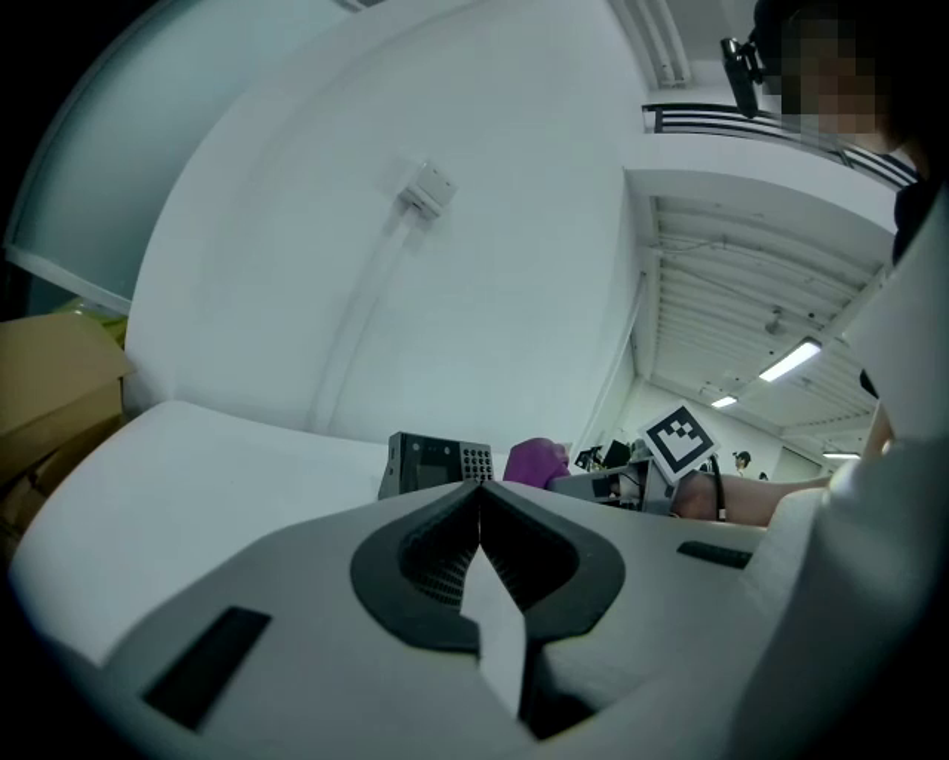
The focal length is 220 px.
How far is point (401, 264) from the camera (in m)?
0.394
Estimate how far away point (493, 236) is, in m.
0.510
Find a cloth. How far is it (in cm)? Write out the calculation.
Pixel: (533, 460)
Edges: (509, 456), (570, 468)
Apparent size = √((570 - 509)² + (468 - 456)²) = 62 px
Actual size ≈ 8.2 cm
Distance from the camera = focal length × actual size / apparent size = 220 × 8.2 / 62 = 29.1 cm
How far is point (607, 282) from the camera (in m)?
1.160
